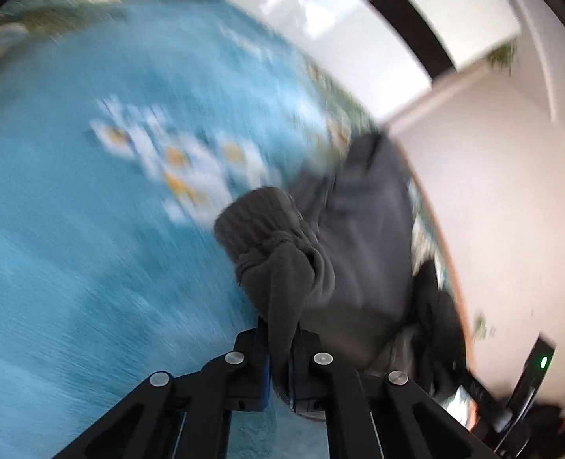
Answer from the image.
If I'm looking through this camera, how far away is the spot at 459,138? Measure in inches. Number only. 88.1
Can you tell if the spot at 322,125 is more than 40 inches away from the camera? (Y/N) N
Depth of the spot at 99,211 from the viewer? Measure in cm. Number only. 14.2
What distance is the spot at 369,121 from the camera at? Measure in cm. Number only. 115.8
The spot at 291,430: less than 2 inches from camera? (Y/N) N
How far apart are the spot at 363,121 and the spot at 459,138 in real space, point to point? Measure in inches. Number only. 89.5
